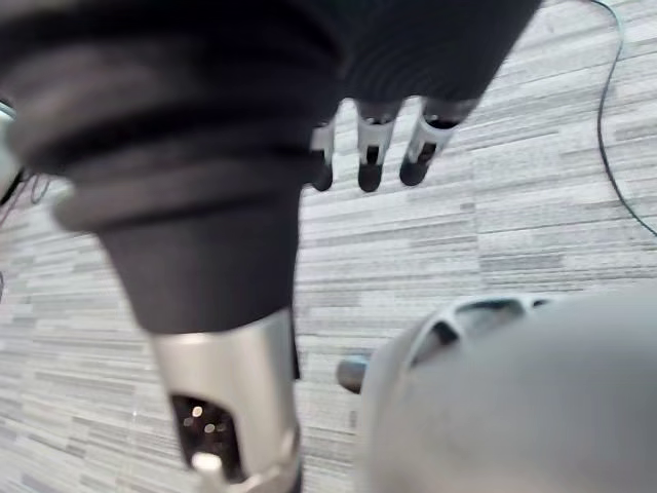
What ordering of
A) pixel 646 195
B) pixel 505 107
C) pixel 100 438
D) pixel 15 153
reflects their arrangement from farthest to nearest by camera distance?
pixel 100 438, pixel 505 107, pixel 646 195, pixel 15 153

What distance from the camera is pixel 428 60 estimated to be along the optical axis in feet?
0.23

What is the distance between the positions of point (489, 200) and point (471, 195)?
3.2 cm

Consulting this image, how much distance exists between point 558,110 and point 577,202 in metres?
0.20

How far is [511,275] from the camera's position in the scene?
52.7 cm

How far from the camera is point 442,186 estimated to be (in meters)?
0.63

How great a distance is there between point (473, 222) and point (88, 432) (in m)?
1.18

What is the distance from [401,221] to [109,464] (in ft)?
3.24

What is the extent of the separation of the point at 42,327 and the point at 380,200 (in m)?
1.46

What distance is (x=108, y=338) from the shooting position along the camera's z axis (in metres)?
1.01

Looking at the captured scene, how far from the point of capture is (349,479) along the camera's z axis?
1.747 feet

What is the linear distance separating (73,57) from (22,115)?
11mm

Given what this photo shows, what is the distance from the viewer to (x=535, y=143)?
1.917 feet

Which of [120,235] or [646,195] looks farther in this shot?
[646,195]

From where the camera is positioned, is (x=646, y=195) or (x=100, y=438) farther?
(x=100, y=438)

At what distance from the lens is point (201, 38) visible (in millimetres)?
38

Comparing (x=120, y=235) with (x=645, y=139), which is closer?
(x=120, y=235)

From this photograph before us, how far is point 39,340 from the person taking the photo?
4.069ft

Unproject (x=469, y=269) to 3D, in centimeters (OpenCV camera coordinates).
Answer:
(26.9, 2.1, 55.7)

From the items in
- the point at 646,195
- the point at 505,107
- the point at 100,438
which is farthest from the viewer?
the point at 100,438

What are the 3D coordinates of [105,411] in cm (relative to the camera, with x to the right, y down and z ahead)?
(-62.9, 44.8, 89.9)

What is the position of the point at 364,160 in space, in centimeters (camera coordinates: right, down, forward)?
(2.8, -6.1, 19.4)

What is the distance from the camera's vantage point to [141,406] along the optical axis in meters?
0.83
